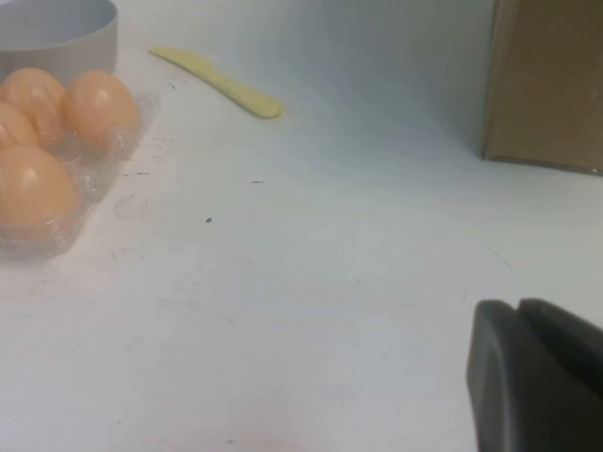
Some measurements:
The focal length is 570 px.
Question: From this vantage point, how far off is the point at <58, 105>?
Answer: 38.9cm.

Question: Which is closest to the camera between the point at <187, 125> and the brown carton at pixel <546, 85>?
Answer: The brown carton at pixel <546, 85>.

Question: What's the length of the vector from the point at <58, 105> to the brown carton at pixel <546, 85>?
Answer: 31.2cm.

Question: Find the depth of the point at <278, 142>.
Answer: 40.6cm.

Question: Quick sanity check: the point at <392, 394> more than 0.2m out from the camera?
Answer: Yes.

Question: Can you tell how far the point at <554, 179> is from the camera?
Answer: 36.4cm.

